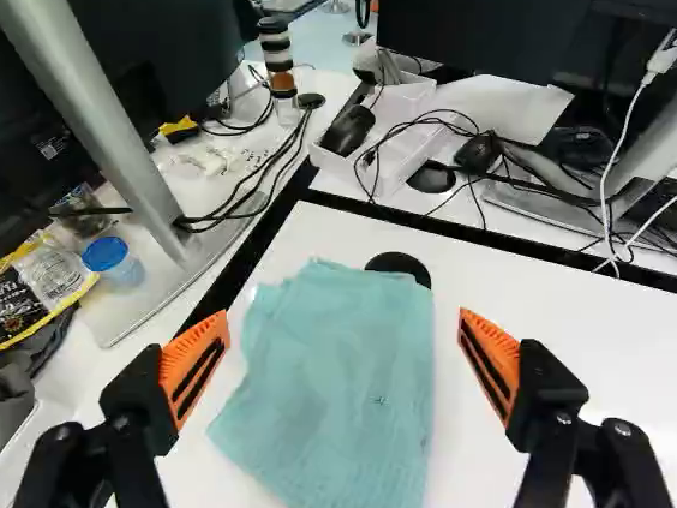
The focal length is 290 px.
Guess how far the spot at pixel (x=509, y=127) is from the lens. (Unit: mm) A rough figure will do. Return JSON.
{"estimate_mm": 484}

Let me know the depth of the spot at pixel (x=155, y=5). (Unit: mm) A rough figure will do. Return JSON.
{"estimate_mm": 334}

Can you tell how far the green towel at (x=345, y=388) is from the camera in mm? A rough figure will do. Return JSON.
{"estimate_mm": 275}

